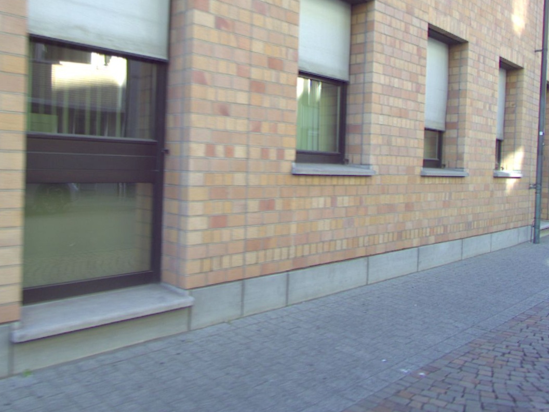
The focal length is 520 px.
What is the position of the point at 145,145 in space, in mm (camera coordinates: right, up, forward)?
(-1155, 518, 4483)

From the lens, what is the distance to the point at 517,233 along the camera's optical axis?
445 inches

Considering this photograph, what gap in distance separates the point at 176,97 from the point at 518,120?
29.4ft

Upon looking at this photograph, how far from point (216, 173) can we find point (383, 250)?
10.4ft

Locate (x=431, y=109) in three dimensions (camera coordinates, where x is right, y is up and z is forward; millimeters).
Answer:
(2453, 1479, 8657)

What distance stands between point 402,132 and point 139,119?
4043mm

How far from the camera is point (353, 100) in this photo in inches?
272

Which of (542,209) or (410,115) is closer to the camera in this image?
(410,115)

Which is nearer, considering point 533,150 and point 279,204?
point 279,204

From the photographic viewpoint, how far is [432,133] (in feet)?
30.8

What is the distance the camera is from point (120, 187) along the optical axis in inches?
181

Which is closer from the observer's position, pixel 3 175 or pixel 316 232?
pixel 3 175

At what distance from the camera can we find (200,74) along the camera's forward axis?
4.45 meters

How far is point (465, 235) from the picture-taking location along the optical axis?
9211 mm

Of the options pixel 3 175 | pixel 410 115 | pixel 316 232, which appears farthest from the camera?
pixel 410 115

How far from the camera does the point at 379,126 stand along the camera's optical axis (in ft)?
22.5

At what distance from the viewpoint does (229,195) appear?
4.88 meters

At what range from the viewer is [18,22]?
317 cm

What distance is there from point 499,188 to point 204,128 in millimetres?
7479

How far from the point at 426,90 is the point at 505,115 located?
378 centimetres

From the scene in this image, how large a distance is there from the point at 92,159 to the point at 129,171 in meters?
0.39

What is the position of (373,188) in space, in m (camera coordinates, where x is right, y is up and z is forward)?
(1.21, 0.22, 6.80)

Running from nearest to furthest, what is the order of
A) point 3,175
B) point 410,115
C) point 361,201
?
point 3,175
point 361,201
point 410,115
